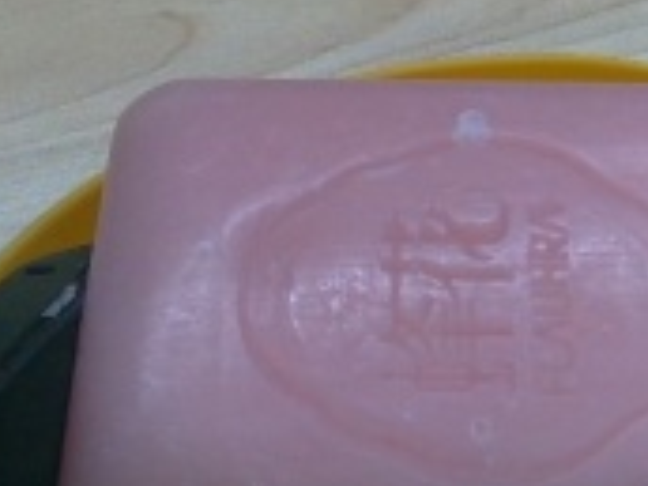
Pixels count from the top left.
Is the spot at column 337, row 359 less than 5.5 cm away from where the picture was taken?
no
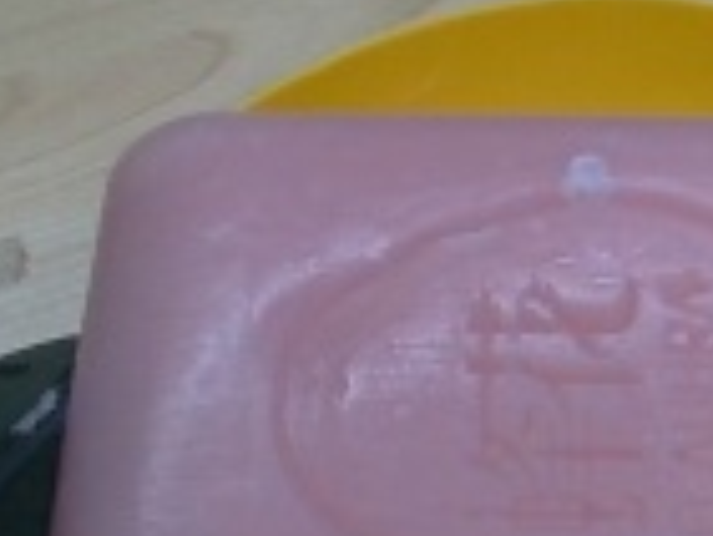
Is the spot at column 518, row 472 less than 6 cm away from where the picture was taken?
no
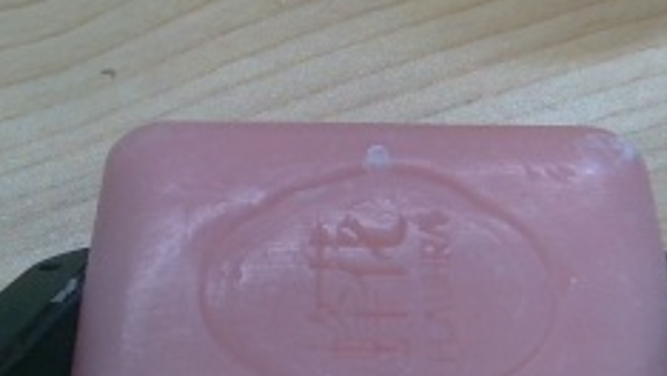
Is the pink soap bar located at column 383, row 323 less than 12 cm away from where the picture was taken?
yes
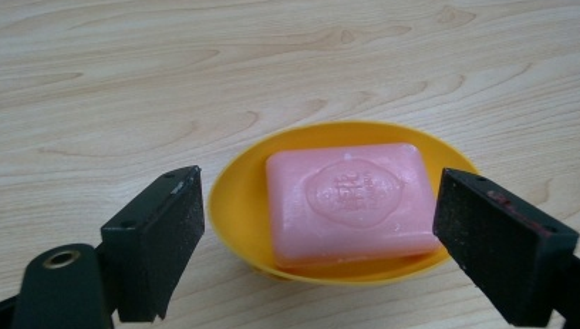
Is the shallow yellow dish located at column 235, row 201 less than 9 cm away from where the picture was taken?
no
